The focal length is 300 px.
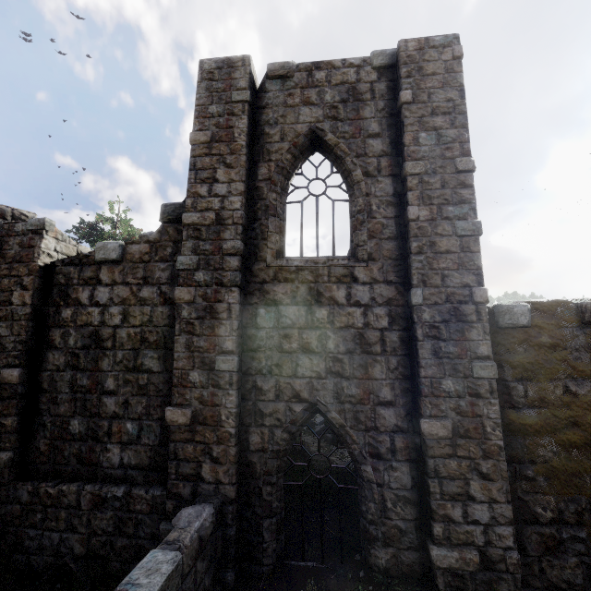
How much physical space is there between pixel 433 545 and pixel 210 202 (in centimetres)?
754

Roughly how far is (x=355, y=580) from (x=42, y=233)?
9.60 m

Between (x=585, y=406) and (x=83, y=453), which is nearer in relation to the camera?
(x=585, y=406)

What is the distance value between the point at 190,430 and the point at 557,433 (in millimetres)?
6626

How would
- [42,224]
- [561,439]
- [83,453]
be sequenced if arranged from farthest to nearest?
[42,224], [83,453], [561,439]

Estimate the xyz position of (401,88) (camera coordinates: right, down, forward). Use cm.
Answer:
(230, -450, 642)

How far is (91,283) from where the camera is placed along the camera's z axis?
22.0 feet

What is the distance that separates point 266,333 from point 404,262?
3.18 metres

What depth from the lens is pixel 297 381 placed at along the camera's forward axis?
5.81m

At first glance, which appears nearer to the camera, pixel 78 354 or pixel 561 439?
pixel 561 439

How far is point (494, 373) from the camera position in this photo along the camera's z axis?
17.0ft

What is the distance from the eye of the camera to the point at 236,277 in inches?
234

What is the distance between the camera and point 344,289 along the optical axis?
606cm

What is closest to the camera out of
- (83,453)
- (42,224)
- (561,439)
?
(561,439)

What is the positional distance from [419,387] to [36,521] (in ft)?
25.7

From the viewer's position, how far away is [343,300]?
237 inches

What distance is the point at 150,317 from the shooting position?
6.39 meters

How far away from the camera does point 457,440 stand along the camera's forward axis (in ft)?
16.7

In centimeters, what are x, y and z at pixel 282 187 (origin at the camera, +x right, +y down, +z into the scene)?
(-31, -249, 685)

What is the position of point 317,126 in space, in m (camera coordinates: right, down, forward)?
(0.50, -3.87, 6.79)

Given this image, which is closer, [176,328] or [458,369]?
[458,369]

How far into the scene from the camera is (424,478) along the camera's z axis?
17.3ft

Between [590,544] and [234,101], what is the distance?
10.8 m
